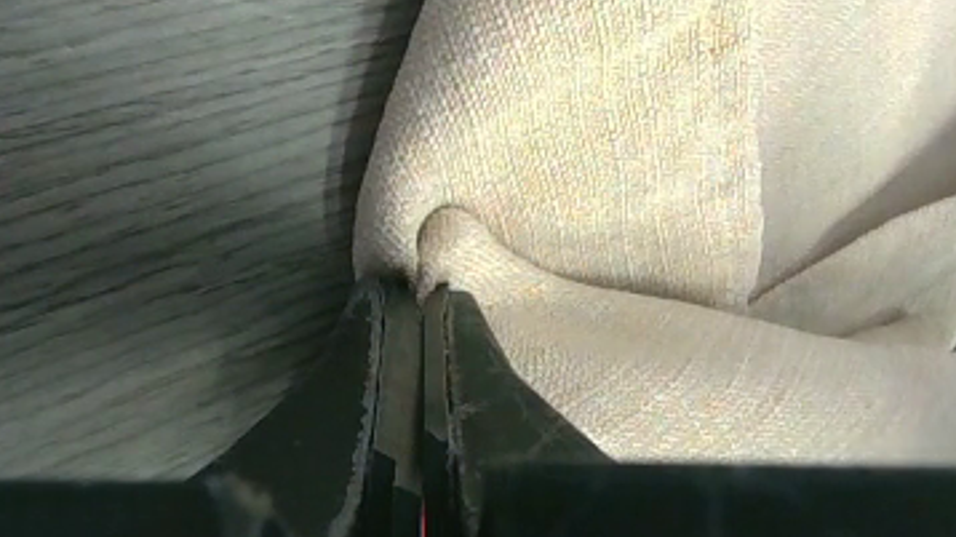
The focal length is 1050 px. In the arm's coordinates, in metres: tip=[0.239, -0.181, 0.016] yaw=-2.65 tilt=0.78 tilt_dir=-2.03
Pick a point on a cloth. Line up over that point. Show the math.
Cloth: at (797, 4)
Where the gripper would land: (395, 295)
Gap right in the image ≈ 0.086 m
Gap up in the image ≈ 0.029 m
Image right, in the arm's axes = (cos(yaw), sin(yaw)) = (cos(-2.65), sin(-2.65)) = (-0.882, -0.472)
Image up, in the arm's axes = (-sin(yaw), cos(yaw)) = (0.472, -0.882)
Move = gap right · image right + gap up · image up = 0.086 · (-0.882, -0.472) + 0.029 · (0.472, -0.882) = (-0.062, -0.066) m
New position = tip + move = (0.239, -0.181) + (-0.062, -0.066) = (0.177, -0.247) m
Distance to move = √((-0.062)² + (-0.066)²) = 0.091 m
Lined up before moving (within 0.02 m)? 0.091 ≥ 0.02, so no
